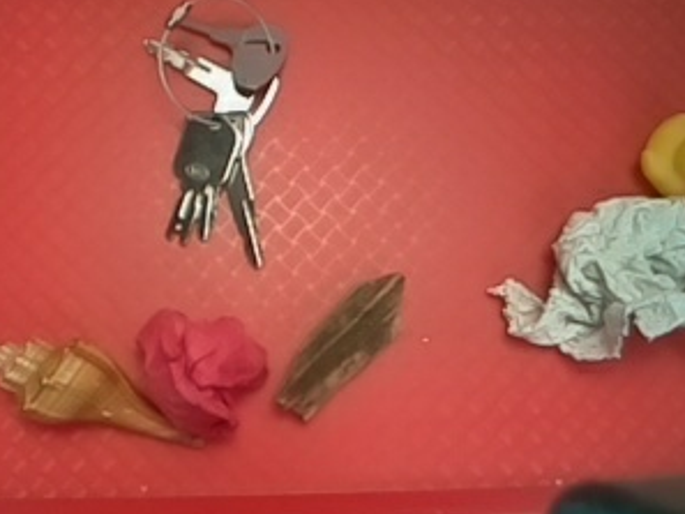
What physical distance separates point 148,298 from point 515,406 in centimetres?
14.8

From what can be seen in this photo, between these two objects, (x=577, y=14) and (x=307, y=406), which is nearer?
(x=307, y=406)

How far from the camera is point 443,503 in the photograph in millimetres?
280

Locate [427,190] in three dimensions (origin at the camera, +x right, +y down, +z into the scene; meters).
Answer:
(0.034, -0.027, 0.309)

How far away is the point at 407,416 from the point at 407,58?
0.143 m

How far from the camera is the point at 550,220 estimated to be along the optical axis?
313 millimetres

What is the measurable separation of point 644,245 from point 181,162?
17.9 centimetres

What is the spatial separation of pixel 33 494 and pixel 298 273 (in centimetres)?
13.2

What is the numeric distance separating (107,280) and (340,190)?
97mm

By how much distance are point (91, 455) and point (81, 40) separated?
0.541ft

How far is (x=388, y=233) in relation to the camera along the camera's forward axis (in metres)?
0.304

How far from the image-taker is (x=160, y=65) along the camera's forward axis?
30.4 cm

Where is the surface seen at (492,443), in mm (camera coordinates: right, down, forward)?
(58, 71, 294)

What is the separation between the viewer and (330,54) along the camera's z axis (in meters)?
0.315

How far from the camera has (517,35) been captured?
326mm

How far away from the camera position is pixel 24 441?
27.2 centimetres

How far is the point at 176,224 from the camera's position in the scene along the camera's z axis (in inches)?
11.57

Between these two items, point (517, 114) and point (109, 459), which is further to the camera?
point (517, 114)

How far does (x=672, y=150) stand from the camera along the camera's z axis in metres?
0.307

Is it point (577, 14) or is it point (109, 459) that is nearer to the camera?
point (109, 459)

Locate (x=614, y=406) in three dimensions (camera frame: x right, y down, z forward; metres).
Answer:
(0.107, 0.058, 0.302)
